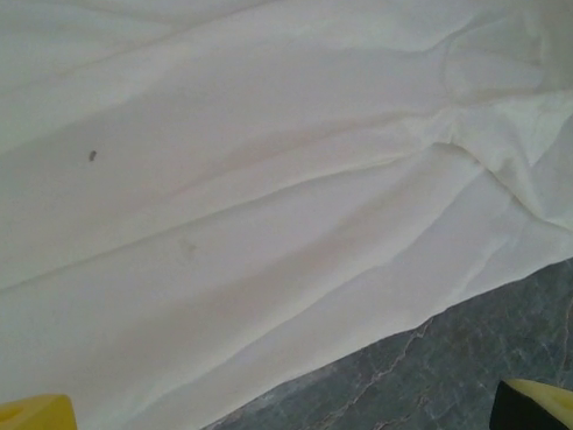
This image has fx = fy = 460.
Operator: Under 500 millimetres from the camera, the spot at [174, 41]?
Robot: yes
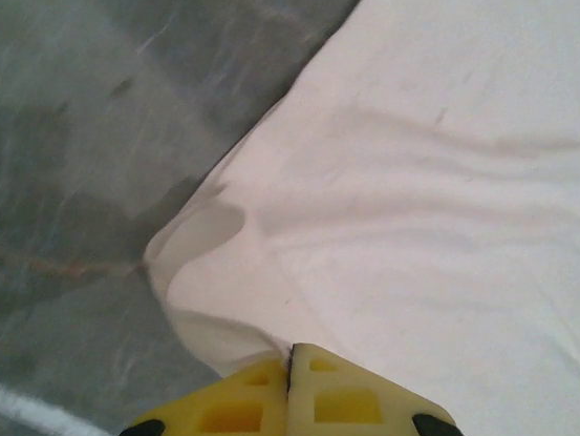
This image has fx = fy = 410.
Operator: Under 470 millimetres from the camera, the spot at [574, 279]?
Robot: yes
